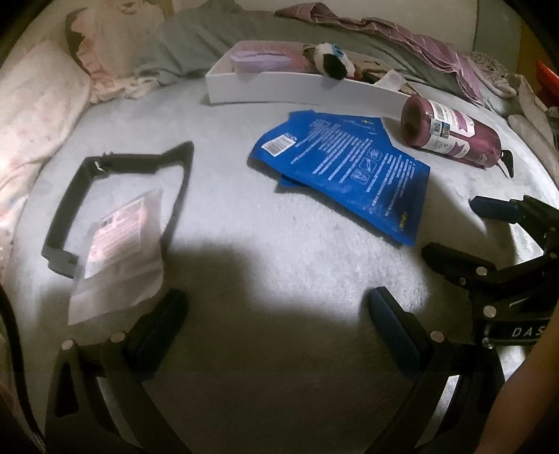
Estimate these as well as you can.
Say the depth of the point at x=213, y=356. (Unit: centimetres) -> Approximately 8 cm.
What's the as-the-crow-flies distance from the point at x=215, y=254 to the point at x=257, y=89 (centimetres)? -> Approximately 19 cm.
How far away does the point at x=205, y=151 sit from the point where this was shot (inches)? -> Approximately 6 in.
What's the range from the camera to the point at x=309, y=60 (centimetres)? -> Approximately 22 cm.
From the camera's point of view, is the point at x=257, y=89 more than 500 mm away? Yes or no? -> No.
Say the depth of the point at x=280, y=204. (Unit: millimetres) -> Approximately 129 mm.
